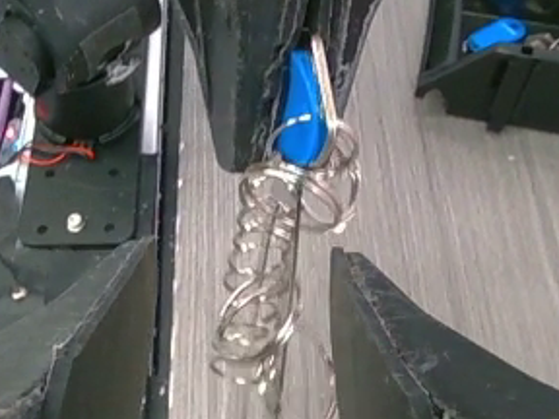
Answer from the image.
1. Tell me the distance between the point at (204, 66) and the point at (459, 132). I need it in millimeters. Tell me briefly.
Just about 370 millimetres.
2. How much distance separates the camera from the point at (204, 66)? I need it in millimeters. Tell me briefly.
Close to 163 millimetres.
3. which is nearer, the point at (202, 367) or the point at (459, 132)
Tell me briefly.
The point at (202, 367).
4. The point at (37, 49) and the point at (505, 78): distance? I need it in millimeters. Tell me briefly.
Best guess: 270 millimetres.
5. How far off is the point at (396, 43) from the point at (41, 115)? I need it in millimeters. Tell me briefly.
253 millimetres
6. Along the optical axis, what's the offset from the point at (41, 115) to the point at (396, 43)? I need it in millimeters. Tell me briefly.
About 79 millimetres further away.
